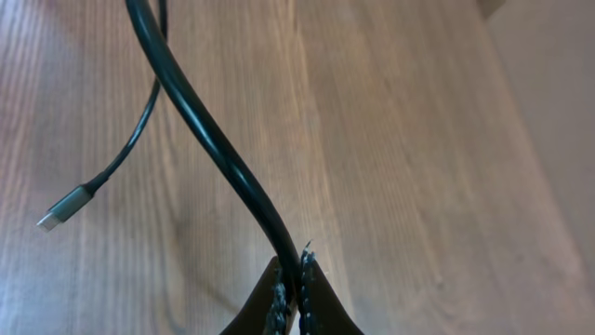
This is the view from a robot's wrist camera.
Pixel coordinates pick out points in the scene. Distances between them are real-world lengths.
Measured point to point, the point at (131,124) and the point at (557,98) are fifty-nine centimetres apart.
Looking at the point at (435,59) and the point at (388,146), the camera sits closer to the point at (388,146).
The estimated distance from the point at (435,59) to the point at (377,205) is twenty-eight centimetres.
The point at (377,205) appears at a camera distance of thirty-six centimetres.
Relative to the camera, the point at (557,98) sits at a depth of forty-six centimetres.
